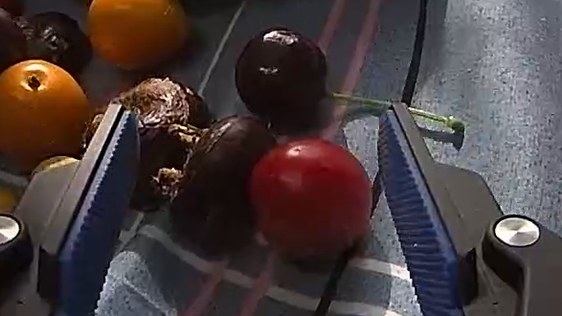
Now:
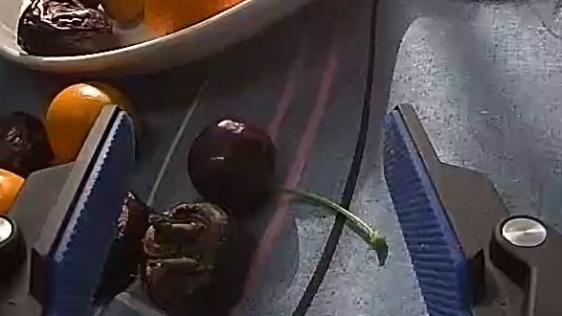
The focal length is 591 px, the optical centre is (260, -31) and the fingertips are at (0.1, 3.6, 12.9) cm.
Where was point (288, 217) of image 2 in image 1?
[345, 120]
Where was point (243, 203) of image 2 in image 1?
[295, 110]
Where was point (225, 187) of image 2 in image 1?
[274, 96]
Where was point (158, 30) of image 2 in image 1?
out of view
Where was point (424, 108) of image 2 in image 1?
[487, 10]
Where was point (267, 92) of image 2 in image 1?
out of view
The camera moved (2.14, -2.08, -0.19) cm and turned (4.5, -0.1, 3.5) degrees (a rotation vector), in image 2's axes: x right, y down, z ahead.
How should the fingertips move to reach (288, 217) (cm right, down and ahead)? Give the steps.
Same point in image 1: (345, 120)
Lens distortion: large, but it mostly cancels out here
With the camera's turn undone = (345, 120) rotated by (-4.5, 0.1, -3.5) degrees = (359, 165)
Disparity in x = 359 - 288 = 71 px
Pixels from centre = 359 - 260 = 99 px
Depth = (focal length * move right - pixels from centre * move ahead) / disparity = (591 * 2.14 - 99 * (-0.19)) / 71 = (1264.74 - (-18.81)) / 71 = 1283.55 / 71 = 18.1 cm
Right of the camera ≈ 0.9 cm
Down from the camera ≈ 8.1 cm
From the fingertips = (right, down, depth) - fingertips = (0.9, 8.1, 18.1) - (0.1, 3.6, 12.9) = (0.8, 4.5, 5.2) cm
Would closing now pinch that exact spot? no
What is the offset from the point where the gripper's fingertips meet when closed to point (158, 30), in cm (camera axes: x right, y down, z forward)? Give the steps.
Same point in image 1: out of view, so can't triangulate
Depth ≈ 23.6 cm
Right of the camera = (x - centre x) * depth / focal length = (158 - 260) * 23.6 / 591 = -4.1 cm
Down from the camera = (y - centre y) * depth / focal length = (30 - (-31)) * 23.6 / 591 = 2.4 cm
From the fingertips = (right, down, depth) - fingertips = (-4.1, 2.4, 23.6) - (0.1, 3.6, 12.9) = (-4.2, -1.2, 10.7) cm
Would closing now pinch that exact spot? no
